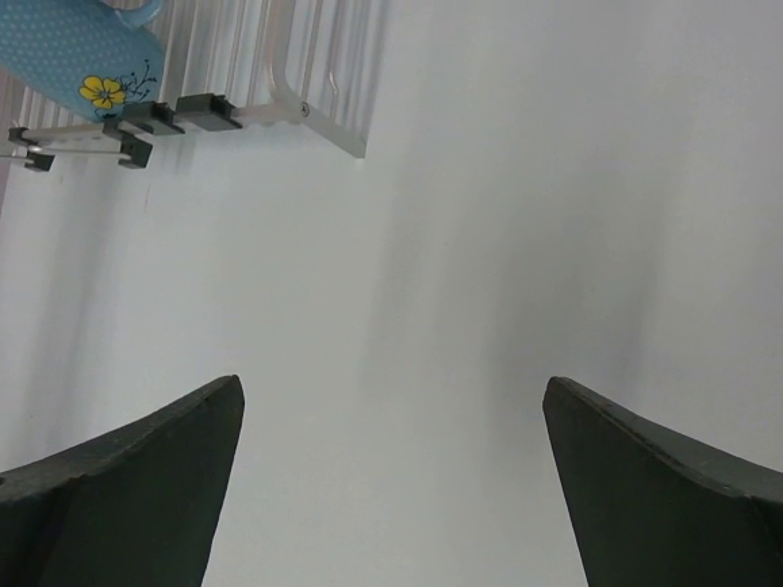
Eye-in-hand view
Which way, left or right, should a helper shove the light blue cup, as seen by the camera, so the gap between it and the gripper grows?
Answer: Left.
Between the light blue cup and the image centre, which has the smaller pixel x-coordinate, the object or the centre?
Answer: The object.
